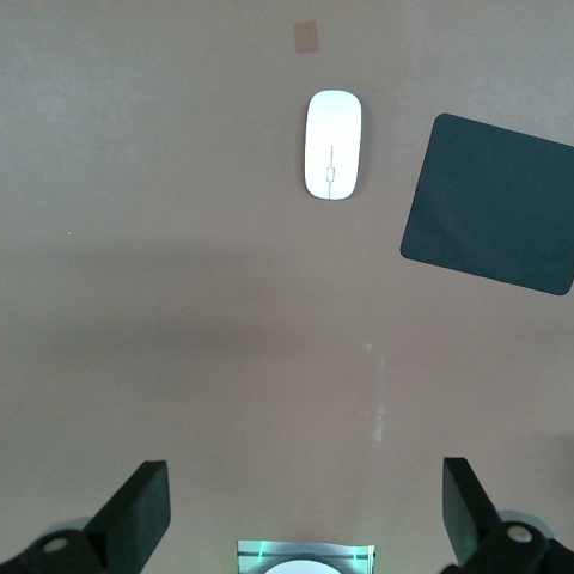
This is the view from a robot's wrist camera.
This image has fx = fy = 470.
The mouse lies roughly 16.0 in from the fingertips.
